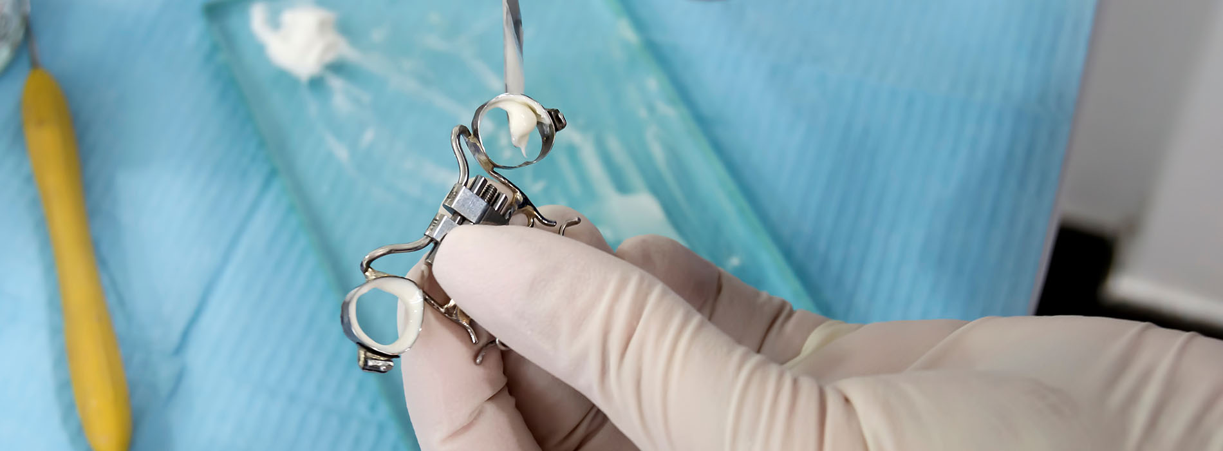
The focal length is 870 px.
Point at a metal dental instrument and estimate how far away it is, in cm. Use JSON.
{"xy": [445, 221], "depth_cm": 12.5}
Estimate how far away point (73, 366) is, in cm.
15.2
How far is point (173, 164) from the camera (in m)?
0.18
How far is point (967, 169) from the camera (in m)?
0.18
